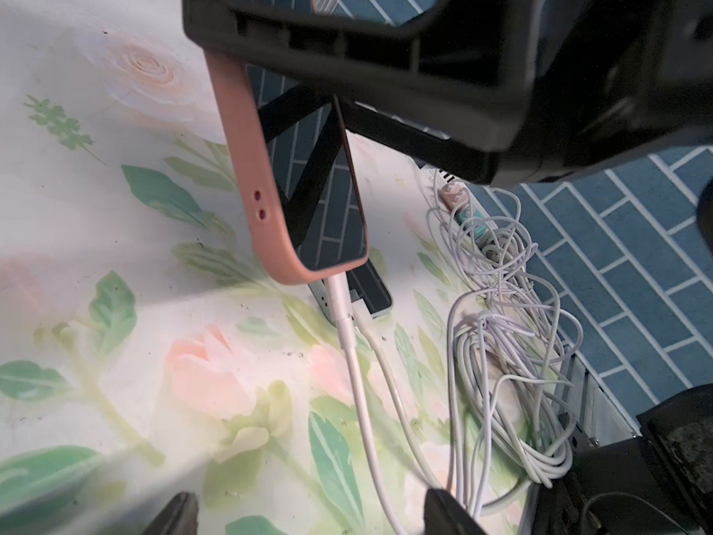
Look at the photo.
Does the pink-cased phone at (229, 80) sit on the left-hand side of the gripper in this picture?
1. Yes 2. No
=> 1.
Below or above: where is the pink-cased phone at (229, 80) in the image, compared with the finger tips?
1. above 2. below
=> 1.
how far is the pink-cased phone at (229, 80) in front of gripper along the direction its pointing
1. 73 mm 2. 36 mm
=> 2.
